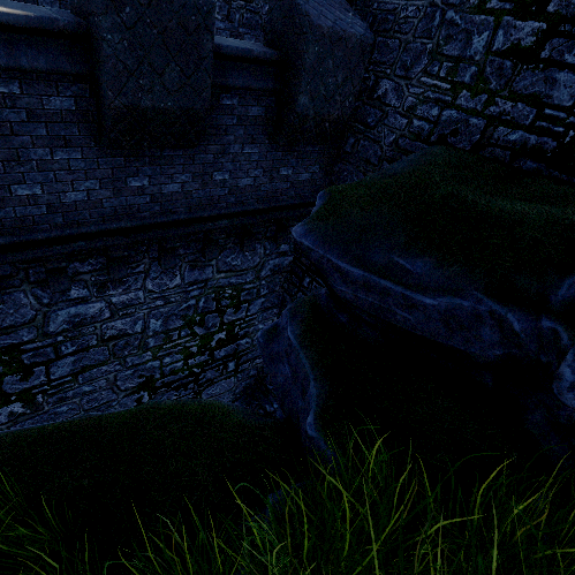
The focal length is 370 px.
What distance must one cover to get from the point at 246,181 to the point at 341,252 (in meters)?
3.39

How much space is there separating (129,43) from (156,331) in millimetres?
5799

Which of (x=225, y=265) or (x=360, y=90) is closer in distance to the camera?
(x=360, y=90)

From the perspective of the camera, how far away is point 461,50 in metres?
6.11

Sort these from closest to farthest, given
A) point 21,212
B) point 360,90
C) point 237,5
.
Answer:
point 21,212
point 360,90
point 237,5

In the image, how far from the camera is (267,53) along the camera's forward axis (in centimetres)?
602

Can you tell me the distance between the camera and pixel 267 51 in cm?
605

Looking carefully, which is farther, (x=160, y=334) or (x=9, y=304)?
(x=160, y=334)

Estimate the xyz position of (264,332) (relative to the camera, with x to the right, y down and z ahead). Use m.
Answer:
(-0.35, 0.67, 5.33)

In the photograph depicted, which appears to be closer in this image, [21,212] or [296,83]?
[21,212]

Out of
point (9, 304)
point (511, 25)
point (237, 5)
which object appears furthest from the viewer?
point (237, 5)

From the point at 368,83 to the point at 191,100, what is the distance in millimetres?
3885

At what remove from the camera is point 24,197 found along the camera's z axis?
4848 mm

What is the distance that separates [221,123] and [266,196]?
1.82m

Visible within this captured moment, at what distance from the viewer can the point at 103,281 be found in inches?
270

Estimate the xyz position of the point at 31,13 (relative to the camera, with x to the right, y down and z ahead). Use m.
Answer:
(-2.78, -2.94, 4.07)

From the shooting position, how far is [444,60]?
249 inches

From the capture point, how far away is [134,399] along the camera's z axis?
9354 millimetres

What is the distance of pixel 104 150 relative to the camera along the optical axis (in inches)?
204

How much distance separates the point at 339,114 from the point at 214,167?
8.03 feet

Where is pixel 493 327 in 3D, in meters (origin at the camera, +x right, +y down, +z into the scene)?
(1.79, 0.37, 3.32)

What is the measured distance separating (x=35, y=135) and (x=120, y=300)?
352cm

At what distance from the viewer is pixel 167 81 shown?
4748mm
